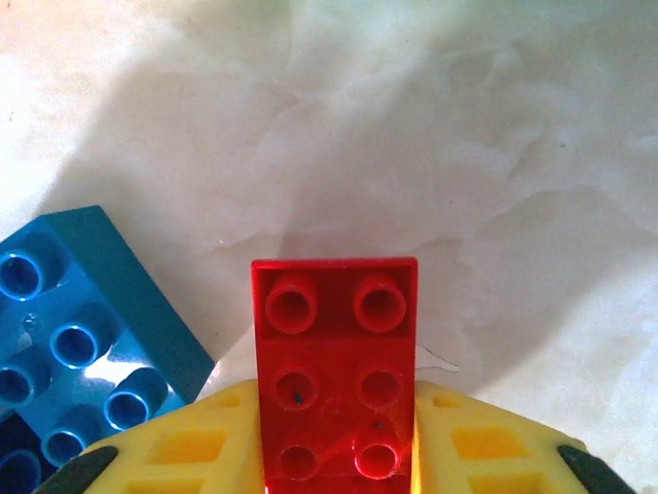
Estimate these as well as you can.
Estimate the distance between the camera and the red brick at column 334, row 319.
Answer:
roughly 76mm
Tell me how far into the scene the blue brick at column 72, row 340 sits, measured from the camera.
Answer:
roughly 81mm
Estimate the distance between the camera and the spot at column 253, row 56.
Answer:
roughly 86mm
